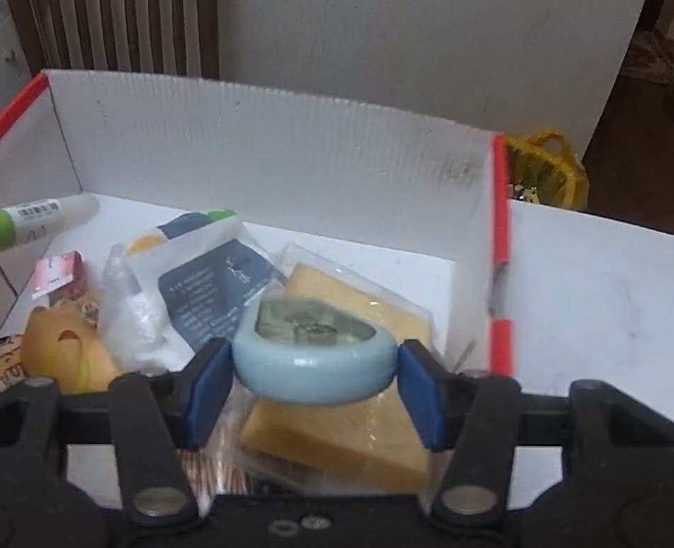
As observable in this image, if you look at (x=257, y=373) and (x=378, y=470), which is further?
(x=378, y=470)

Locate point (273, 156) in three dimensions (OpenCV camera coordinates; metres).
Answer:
(-0.038, -0.069, 0.302)

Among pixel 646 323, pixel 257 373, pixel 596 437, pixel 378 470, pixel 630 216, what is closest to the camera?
pixel 596 437

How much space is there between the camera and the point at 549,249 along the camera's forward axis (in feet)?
1.186

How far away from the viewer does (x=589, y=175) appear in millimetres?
1594

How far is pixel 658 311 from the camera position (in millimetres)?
334

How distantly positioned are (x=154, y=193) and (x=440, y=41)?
0.839 metres

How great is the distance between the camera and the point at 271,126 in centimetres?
28.7

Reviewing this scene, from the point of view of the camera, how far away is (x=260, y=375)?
0.127 m

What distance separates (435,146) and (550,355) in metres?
0.150

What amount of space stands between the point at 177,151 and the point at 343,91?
863mm

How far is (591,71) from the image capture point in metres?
1.012

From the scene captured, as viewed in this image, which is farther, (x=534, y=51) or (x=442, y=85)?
(x=442, y=85)

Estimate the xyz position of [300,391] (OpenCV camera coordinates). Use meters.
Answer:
(-0.009, 0.028, 0.124)

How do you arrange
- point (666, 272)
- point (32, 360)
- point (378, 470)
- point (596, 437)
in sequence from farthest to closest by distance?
1. point (666, 272)
2. point (32, 360)
3. point (378, 470)
4. point (596, 437)

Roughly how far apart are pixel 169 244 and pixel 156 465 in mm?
196

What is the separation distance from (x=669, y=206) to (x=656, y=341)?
61.01 inches

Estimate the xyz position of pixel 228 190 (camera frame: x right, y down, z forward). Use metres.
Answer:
(-0.071, -0.054, 0.332)

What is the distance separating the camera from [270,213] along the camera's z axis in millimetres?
342

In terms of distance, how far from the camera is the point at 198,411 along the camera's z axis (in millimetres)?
100

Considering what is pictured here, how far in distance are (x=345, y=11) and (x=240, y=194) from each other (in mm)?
776

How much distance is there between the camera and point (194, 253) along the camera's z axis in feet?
0.841

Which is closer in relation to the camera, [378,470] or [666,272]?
[378,470]
